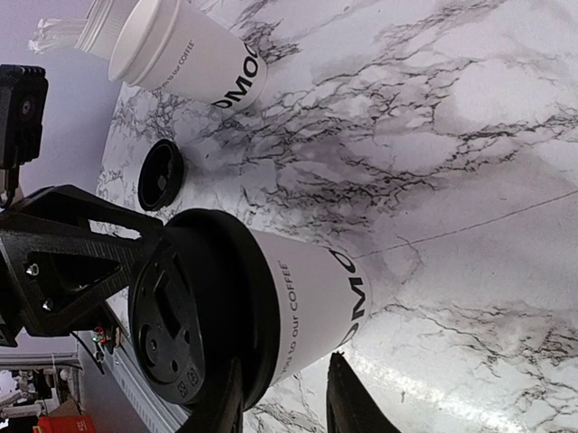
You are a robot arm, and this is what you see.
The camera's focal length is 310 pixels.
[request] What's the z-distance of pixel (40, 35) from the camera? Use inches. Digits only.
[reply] 10.1
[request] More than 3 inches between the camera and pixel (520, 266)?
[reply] Yep
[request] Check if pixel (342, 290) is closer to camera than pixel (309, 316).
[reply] Nope
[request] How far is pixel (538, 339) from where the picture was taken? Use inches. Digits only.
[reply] 4.4
